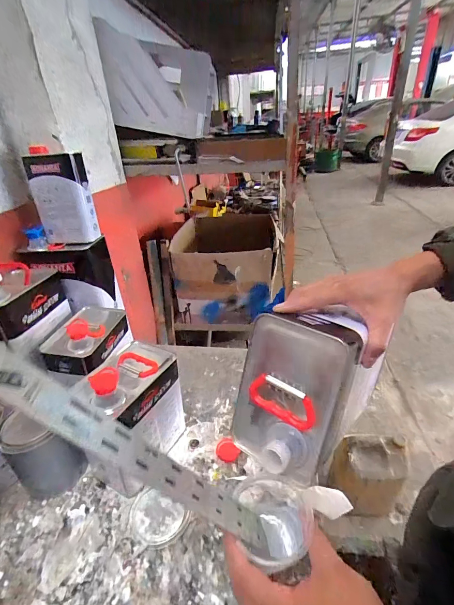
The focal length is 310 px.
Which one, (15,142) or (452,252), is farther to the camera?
(15,142)

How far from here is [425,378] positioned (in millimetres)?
1703

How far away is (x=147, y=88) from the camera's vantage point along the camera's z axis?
2.968 ft

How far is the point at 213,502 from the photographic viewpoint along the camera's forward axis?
272 millimetres

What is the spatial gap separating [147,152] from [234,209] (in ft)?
5.100

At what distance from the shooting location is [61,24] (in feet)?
2.077

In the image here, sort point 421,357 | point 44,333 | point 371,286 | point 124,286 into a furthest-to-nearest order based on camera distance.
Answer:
point 421,357
point 124,286
point 44,333
point 371,286

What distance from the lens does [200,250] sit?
4.772 ft

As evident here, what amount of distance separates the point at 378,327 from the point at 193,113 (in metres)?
0.907

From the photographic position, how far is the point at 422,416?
5.460 ft

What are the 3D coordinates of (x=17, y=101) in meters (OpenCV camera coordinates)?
(-0.412, -0.395, 0.614)

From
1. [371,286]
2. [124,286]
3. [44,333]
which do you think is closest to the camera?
[371,286]

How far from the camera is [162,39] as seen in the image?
56.18 inches

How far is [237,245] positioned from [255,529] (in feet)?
4.188

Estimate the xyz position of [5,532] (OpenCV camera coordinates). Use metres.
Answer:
(-0.347, 0.361, 0.491)

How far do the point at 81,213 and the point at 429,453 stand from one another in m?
1.660

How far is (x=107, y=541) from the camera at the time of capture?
0.465 metres

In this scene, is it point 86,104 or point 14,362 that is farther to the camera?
point 86,104

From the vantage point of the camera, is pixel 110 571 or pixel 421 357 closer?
pixel 110 571

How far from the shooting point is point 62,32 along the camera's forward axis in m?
0.640

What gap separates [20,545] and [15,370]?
0.470 m

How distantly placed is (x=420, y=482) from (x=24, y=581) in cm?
138.4

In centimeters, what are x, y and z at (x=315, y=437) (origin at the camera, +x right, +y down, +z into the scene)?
(8.9, 13.5, 31.3)
